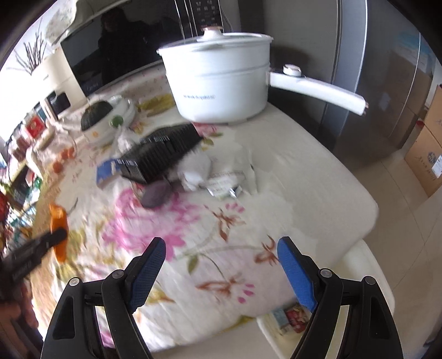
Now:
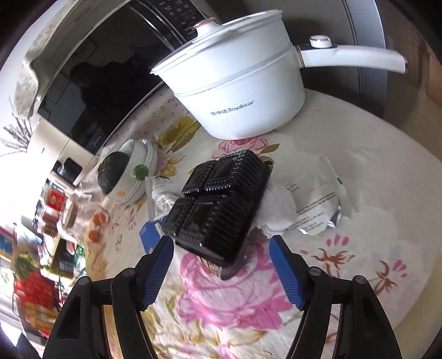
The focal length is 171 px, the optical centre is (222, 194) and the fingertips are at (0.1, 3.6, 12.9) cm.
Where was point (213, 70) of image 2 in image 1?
[196, 66]
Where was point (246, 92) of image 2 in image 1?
[212, 88]
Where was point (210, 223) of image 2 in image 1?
[145, 152]
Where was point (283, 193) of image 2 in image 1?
[202, 157]
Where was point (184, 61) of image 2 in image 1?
[181, 53]
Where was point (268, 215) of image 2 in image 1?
[186, 166]
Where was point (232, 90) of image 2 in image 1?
[203, 84]
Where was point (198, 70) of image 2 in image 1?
[186, 62]
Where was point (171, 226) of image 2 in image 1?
[121, 160]
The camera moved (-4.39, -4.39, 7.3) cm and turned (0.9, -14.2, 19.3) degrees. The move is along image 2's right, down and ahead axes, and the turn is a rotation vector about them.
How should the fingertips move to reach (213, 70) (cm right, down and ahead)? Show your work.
Same point in image 1: (196, 66)
Lens distortion: too large to triangulate
Depth ≈ 15.9 cm
Right of the camera ≈ -1.0 cm
Down from the camera ≈ -14.4 cm
Offset = (right, down, depth) - fingertips = (-1.0, -14.4, 15.9) - (0.1, 3.6, 12.9) = (-1.1, -18.0, 3.0) cm
If I closed now, would that point be between the fingertips? no
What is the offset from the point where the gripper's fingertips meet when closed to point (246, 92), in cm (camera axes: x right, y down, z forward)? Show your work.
Same point in image 1: (212, 88)
Lens distortion: too large to triangulate
Depth ≈ 18.6 cm
Right of the camera ≈ 3.0 cm
Down from the camera ≈ -12.7 cm
Offset = (right, down, depth) - fingertips = (3.0, -12.7, 18.6) - (0.1, 3.6, 12.9) = (2.9, -16.3, 5.7) cm
If I closed now, would that point be between the fingertips? no
